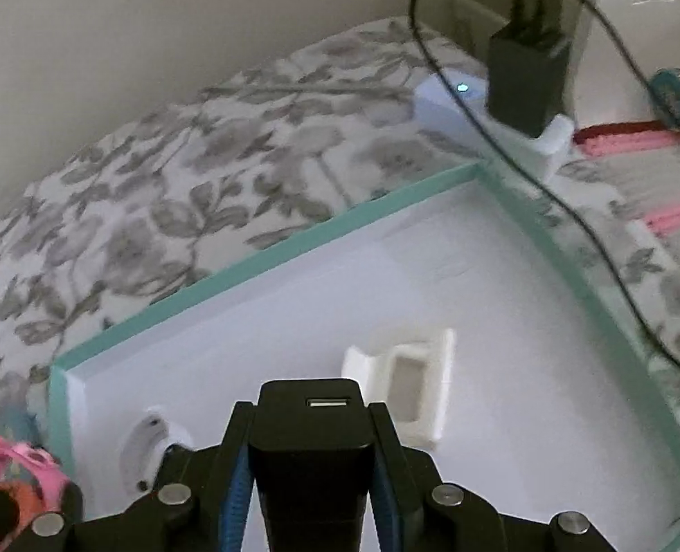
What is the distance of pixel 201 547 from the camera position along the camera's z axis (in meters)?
0.063

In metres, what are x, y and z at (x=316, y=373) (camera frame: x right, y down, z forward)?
(-0.012, 0.050, 0.216)

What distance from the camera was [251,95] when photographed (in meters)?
0.382

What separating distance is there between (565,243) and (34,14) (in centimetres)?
53.0

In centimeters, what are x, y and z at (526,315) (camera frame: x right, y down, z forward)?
(9.9, 2.0, 21.0)

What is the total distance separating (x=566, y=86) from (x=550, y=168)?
8.2cm

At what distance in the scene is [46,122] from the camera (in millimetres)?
395

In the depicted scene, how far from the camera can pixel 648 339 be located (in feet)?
0.619

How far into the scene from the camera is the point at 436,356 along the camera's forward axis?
6.96 inches

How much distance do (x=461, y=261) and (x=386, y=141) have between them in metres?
0.121

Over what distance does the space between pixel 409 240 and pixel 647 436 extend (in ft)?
0.568

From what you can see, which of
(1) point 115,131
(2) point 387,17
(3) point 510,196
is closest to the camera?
(3) point 510,196

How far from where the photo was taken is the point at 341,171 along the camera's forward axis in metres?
0.297

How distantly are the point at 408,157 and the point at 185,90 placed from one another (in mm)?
300

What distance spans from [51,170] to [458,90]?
44.1 centimetres

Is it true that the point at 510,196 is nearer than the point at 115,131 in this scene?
Yes

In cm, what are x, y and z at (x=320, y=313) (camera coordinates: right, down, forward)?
(-1.0, 2.1, 23.4)

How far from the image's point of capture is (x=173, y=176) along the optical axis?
33.6 centimetres

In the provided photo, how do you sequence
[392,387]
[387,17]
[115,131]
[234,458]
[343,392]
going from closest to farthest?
[234,458] < [343,392] < [392,387] < [115,131] < [387,17]

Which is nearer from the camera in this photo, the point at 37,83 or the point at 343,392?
the point at 343,392

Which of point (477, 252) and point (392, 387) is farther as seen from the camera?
point (477, 252)

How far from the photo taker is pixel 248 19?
1.341ft

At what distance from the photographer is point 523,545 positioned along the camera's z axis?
0.215 ft
